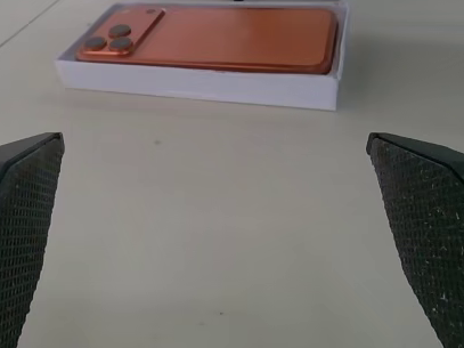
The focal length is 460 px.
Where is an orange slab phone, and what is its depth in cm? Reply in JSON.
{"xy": [292, 40], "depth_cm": 26.4}
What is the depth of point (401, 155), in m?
0.089
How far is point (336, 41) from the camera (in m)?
0.263
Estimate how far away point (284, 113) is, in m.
0.244
